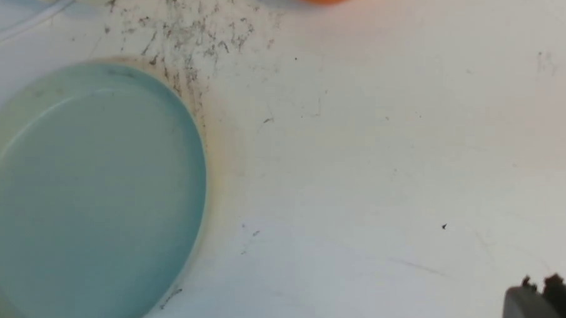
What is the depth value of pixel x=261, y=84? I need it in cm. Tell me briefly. Depth: 36 centimetres.
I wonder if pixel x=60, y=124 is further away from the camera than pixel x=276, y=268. yes
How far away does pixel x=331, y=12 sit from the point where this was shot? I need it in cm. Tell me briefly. Roughly 36 centimetres from the viewpoint.
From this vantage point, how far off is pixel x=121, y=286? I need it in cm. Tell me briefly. Maybe 34 centimetres.
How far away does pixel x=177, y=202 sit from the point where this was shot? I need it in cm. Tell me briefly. Roughly 35 centimetres.
